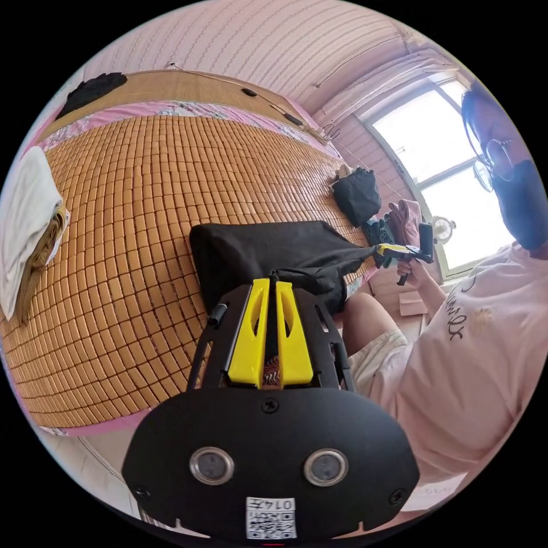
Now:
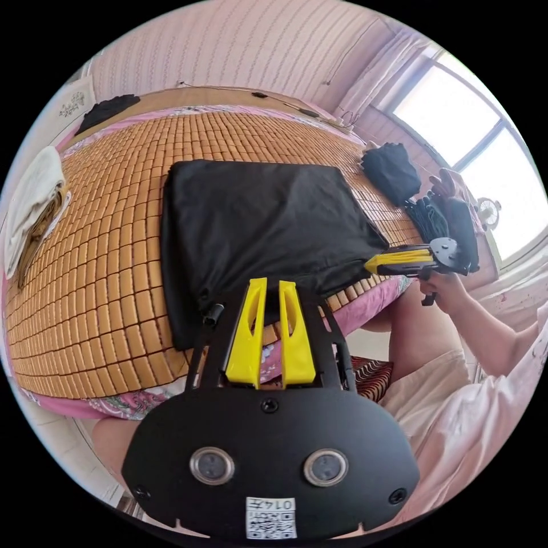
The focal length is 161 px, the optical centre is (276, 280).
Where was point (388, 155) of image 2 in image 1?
[357, 183]
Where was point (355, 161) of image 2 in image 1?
[328, 182]
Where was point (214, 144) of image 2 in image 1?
[215, 168]
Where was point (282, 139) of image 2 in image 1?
[271, 163]
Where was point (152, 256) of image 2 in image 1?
[191, 291]
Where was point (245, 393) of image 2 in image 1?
on the gripper
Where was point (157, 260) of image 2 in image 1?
[195, 294]
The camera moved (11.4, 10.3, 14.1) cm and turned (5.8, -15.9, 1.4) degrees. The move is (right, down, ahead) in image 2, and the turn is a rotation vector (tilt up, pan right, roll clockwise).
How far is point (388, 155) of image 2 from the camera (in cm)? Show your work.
Same point in image 1: (357, 183)
Lens distortion: too large to triangulate
Depth by eye ≈ 52.0 cm
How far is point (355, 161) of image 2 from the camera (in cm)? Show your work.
Same point in image 1: (328, 182)
Lens distortion: too large to triangulate
Depth by eye ≈ 67.1 cm
